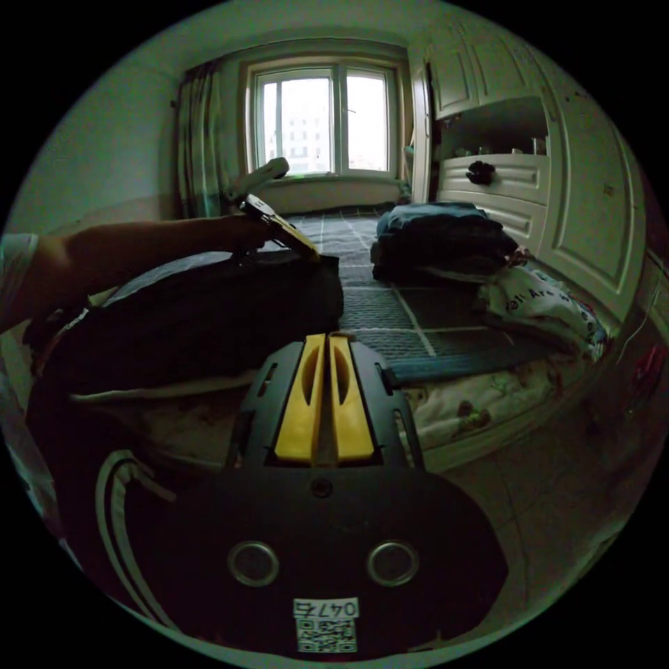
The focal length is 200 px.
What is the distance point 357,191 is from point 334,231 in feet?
4.632

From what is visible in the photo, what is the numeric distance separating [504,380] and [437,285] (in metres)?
0.374

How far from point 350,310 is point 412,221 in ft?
0.935

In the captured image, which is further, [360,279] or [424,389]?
[360,279]

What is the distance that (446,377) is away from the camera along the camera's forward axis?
0.318 meters

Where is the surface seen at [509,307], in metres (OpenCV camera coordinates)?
(0.436, -0.084, 0.383)

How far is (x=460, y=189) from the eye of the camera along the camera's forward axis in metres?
1.158

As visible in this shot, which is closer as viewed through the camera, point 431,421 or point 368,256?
point 431,421

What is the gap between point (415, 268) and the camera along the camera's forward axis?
554mm

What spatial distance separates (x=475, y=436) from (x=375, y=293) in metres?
0.430

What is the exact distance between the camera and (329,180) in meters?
1.981

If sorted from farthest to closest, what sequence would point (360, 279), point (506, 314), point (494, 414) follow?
point (360, 279) → point (506, 314) → point (494, 414)

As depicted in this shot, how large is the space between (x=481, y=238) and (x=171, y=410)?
2.763 feet

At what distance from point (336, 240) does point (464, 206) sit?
2.396 feet

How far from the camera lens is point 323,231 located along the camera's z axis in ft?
4.391

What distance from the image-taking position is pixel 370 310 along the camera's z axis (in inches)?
18.91

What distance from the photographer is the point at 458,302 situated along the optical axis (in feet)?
1.646

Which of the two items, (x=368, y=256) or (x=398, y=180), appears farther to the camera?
(x=398, y=180)

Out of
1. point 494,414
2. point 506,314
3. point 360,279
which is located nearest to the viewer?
point 494,414

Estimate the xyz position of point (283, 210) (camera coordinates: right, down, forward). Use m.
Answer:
(-0.688, -1.651, 2.130)

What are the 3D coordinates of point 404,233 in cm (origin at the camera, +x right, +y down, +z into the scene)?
(17.7, -28.4, 45.9)

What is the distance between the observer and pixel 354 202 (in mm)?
2199

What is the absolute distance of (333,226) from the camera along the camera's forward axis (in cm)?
148.4
